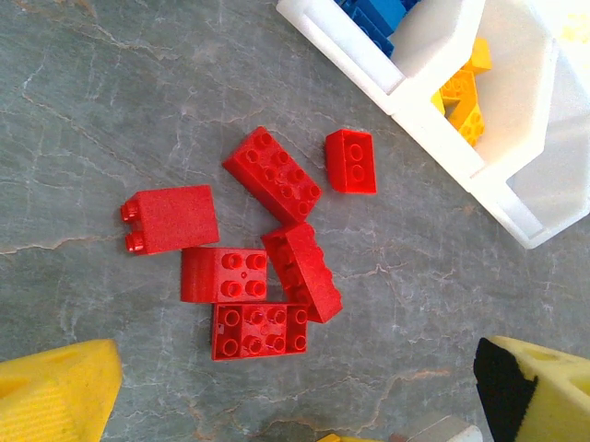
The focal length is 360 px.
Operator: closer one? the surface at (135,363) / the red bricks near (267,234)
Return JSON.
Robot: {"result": "surface at (135,363)"}
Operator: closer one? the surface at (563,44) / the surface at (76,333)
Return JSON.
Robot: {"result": "surface at (76,333)"}
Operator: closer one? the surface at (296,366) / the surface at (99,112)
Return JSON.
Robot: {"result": "surface at (99,112)"}
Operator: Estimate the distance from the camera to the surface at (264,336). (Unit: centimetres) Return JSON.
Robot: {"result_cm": 21.9}
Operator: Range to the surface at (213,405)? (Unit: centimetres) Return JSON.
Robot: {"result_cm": 21.7}
